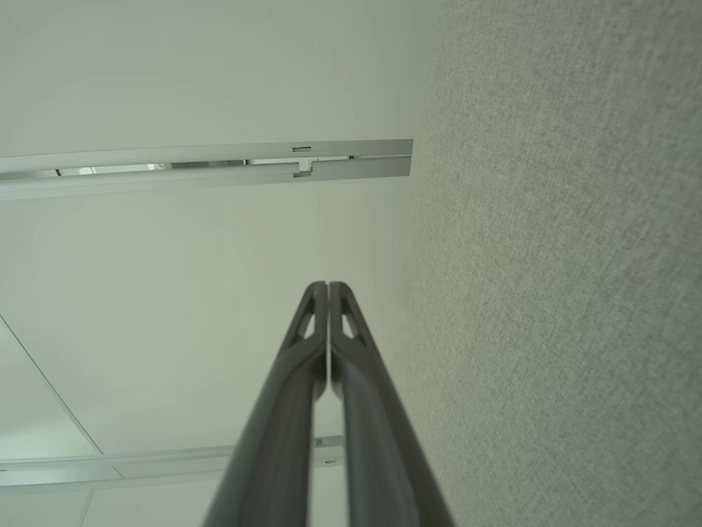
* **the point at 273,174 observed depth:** 713 millimeters
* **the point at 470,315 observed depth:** 274 millimeters
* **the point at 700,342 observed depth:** 127 millimeters
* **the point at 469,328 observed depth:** 277 millimeters
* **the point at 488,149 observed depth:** 240 millimeters
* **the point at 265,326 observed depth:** 940 millimeters
